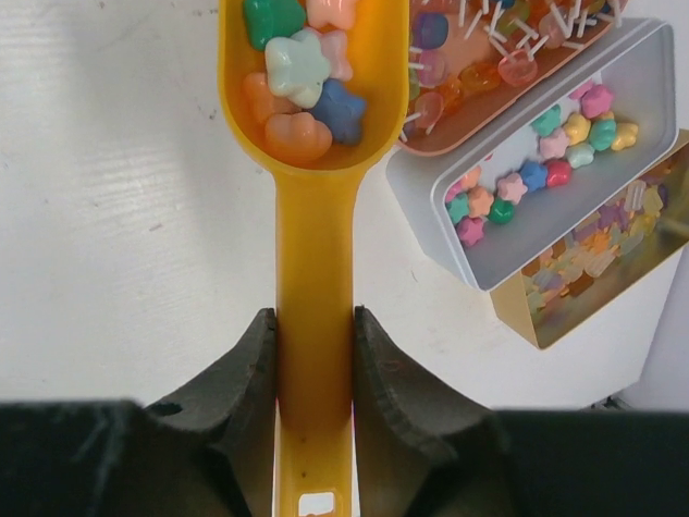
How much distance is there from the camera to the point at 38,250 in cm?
25.1

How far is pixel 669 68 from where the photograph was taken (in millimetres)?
321

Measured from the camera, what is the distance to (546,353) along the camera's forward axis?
50.8 centimetres

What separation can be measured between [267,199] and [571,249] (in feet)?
0.92

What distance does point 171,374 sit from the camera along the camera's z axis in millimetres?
319

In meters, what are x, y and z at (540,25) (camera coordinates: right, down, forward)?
(0.116, -0.139, 0.285)

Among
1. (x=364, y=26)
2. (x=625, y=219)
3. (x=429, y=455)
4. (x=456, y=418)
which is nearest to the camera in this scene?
(x=429, y=455)

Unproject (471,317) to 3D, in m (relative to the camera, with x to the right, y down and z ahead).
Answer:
(0.115, 0.053, 0.431)

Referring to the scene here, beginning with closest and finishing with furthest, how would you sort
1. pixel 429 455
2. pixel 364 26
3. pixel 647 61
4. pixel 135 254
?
pixel 429 455 < pixel 364 26 < pixel 135 254 < pixel 647 61

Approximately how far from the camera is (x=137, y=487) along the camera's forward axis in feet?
0.13

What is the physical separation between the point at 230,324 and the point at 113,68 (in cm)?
17.3

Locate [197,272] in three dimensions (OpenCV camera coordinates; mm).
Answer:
(-95, 9, 297)

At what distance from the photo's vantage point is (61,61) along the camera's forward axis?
0.722 feet

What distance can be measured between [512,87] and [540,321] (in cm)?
23.3

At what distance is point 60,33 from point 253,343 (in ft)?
0.66

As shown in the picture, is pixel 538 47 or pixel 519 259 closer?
pixel 538 47

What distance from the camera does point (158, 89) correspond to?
0.24 m

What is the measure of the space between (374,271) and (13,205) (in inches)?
9.24

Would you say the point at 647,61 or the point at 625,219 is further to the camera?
the point at 625,219

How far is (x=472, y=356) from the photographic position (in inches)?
17.95

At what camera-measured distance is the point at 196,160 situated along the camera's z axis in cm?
26.8

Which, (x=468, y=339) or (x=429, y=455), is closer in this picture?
(x=429, y=455)

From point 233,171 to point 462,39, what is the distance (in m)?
0.16
